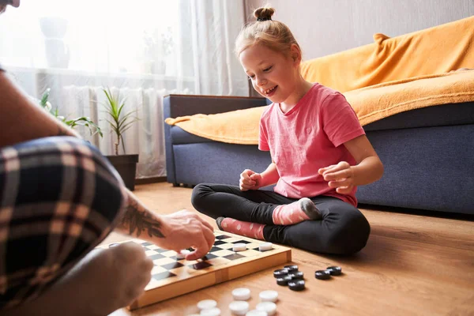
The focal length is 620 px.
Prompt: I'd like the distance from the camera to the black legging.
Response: 1.82 meters

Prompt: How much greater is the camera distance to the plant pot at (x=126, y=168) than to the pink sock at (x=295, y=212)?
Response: 1.64 meters

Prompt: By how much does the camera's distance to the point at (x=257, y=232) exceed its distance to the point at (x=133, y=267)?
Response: 0.63 meters

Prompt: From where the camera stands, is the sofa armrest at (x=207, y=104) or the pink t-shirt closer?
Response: The pink t-shirt

